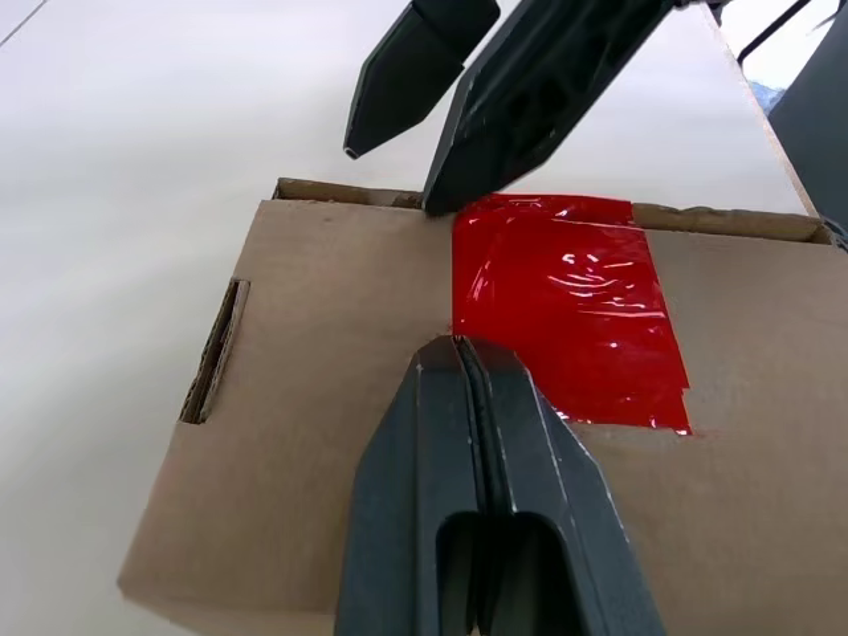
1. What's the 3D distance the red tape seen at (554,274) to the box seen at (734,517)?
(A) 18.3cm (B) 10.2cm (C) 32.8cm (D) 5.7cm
(D)
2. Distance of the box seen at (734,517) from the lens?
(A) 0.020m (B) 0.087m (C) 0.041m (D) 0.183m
(B)
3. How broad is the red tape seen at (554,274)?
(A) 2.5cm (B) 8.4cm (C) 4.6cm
(C)
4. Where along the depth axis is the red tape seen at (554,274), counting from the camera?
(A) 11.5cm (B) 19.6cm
(A)
